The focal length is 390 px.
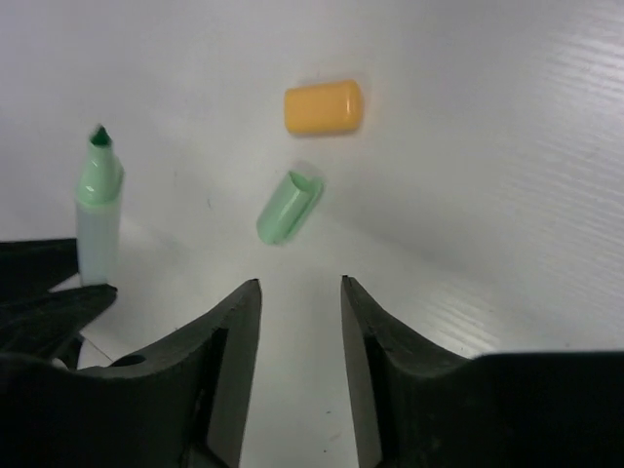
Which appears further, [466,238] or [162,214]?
[162,214]

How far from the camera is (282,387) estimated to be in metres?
0.26

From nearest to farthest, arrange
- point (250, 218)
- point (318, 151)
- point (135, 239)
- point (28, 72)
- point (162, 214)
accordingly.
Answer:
point (318, 151) → point (250, 218) → point (162, 214) → point (135, 239) → point (28, 72)

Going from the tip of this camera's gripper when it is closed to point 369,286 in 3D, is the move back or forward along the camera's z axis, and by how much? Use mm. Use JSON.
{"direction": "forward", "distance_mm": 64}

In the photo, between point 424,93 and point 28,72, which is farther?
point 28,72

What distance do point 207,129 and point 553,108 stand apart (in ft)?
0.63

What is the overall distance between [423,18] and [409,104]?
3.9 cm

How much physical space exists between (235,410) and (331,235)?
0.432ft

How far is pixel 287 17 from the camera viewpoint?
20.9cm

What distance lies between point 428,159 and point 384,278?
6.6 centimetres

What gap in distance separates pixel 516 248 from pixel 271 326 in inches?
5.99

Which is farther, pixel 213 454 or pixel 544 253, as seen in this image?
pixel 544 253

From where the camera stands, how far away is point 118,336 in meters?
0.34

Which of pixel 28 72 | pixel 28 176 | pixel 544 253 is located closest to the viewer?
pixel 544 253

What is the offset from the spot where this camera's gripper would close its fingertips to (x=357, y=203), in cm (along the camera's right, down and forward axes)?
(2.9, -3.7, 5.9)

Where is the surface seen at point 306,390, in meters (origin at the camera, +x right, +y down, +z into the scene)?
(-0.005, 0.099, 0.247)

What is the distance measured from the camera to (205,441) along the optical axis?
2.89 inches

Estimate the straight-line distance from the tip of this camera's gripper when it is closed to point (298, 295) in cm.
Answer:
9.0

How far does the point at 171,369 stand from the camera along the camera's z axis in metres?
0.07

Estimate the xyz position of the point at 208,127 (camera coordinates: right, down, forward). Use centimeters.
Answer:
(-6.9, -7.1, 24.9)

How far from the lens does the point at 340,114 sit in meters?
0.19

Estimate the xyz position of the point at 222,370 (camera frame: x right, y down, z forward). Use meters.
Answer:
(-0.021, 0.030, 0.086)

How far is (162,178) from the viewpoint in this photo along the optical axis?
0.911 feet

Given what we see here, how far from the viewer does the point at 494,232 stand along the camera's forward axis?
17.8 centimetres

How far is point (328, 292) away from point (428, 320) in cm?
5.9

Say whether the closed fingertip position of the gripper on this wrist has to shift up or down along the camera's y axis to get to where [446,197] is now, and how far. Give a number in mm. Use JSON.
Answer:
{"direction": "up", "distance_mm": 38}

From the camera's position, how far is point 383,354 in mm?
76
